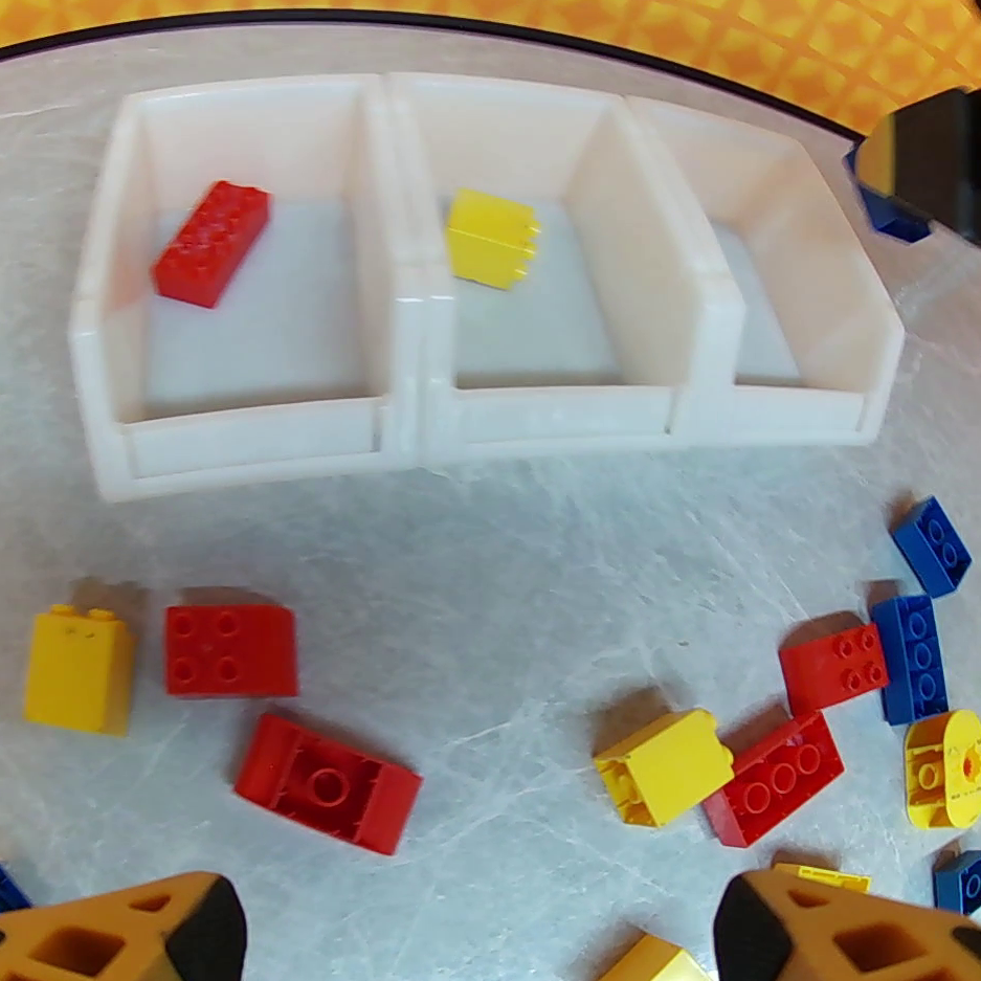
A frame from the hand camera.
fingertips to the yellow brick at <490, 243> - 28 cm
the long red brick at <209, 243> distance (gripper tips) - 28 cm
TCP centering move for the containers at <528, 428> - Right by 4 cm, then up by 0 cm
the containers distance to camera - 26 cm
